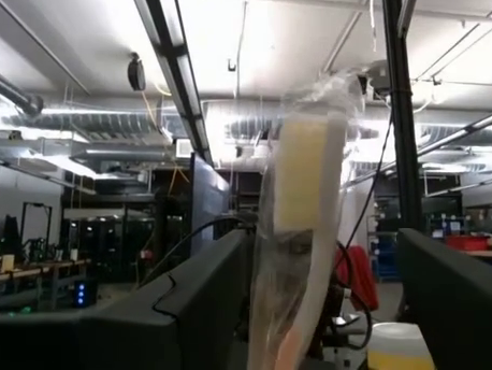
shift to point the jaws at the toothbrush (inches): 0.2 to the left, then 1.2 up
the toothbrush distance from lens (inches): 3.5
